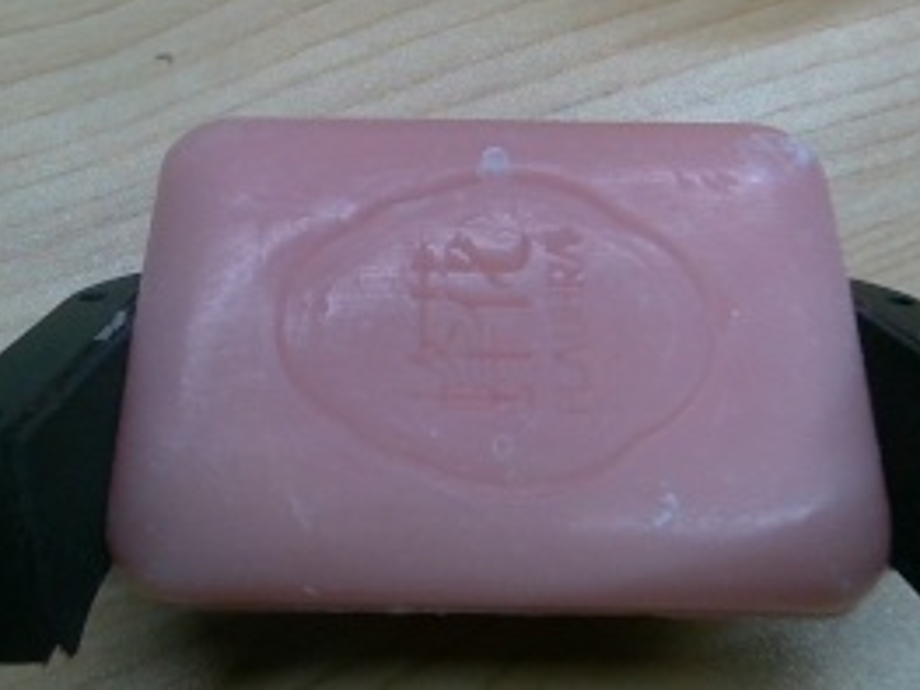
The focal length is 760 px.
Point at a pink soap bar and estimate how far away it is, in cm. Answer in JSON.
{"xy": [501, 401], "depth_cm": 7.0}
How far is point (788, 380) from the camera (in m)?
0.072
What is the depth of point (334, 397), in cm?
7.1
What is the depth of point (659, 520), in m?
0.067
